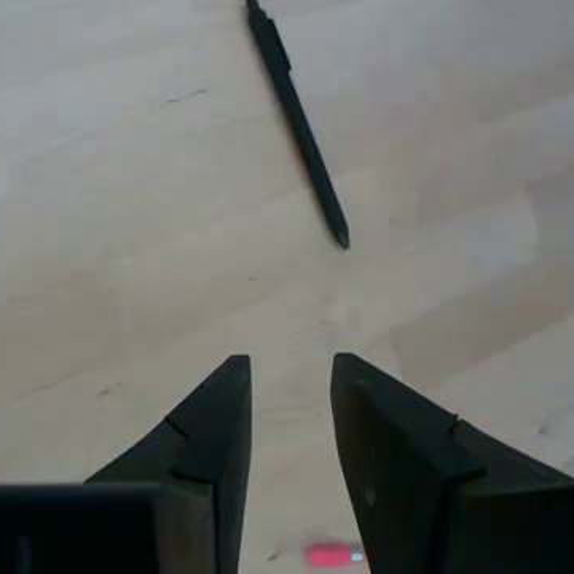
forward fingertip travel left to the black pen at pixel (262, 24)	0.21 m.
